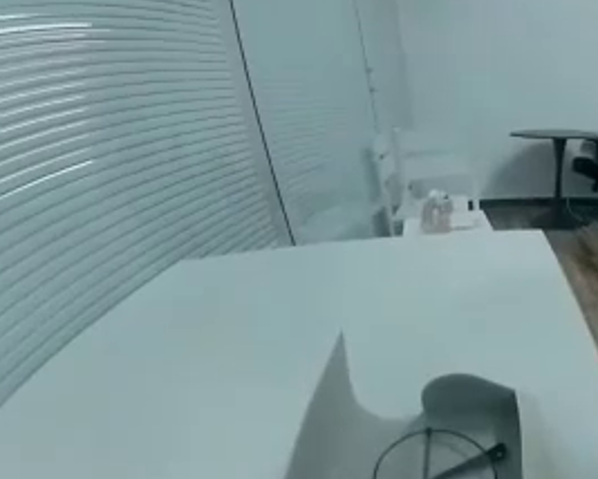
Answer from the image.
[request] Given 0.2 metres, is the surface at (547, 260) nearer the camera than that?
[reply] Nope.
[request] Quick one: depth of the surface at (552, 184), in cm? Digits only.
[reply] 258.9
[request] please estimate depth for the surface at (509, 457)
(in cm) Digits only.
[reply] 10.2
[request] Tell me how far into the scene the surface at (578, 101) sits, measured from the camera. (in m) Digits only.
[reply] 2.317
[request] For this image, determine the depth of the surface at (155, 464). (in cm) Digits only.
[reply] 18.2
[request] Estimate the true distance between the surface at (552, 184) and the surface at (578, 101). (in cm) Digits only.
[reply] 78.4
